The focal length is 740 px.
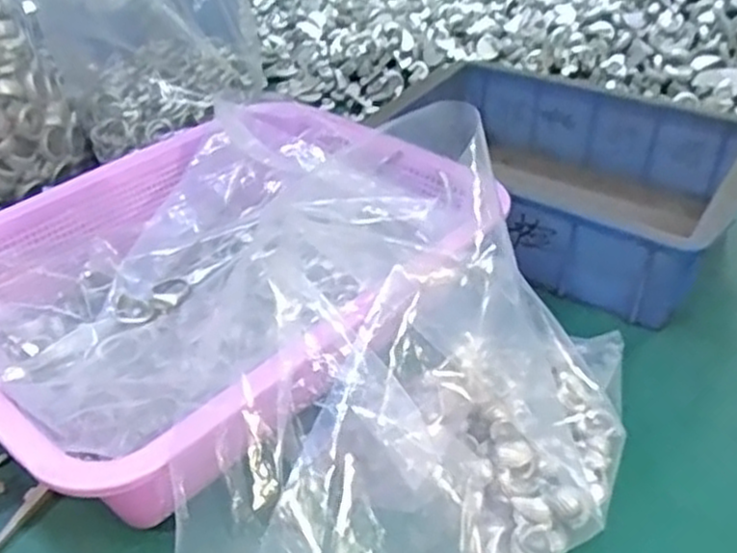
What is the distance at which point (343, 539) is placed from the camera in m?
0.25

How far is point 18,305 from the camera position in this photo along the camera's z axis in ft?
1.36

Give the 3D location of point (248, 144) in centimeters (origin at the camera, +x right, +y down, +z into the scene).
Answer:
(-7.5, -8.2, 46.0)

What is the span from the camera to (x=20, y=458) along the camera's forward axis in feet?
0.94

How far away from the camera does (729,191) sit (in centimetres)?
45.6

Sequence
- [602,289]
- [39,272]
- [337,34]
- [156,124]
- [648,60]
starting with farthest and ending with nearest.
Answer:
[337,34]
[648,60]
[156,124]
[602,289]
[39,272]

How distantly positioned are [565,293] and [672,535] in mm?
173

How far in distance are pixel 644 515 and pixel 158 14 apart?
1.651 ft

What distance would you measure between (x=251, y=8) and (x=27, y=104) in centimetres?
45.2

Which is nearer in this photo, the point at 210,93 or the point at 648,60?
the point at 210,93

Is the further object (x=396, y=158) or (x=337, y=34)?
(x=337, y=34)

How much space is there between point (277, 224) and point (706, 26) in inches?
17.23

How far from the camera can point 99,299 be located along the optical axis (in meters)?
0.44

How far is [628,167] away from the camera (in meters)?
0.59

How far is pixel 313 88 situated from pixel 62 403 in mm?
473

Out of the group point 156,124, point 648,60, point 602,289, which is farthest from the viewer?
point 648,60

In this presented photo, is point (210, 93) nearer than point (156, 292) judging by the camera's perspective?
No

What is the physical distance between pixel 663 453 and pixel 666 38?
41.5 cm

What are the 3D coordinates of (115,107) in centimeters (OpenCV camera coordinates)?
(-19.0, -12.7, 54.8)

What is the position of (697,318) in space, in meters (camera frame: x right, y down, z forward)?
(0.205, 0.026, 0.476)

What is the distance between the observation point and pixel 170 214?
45.7 centimetres

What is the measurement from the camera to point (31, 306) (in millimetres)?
417

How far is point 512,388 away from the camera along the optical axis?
1.275ft
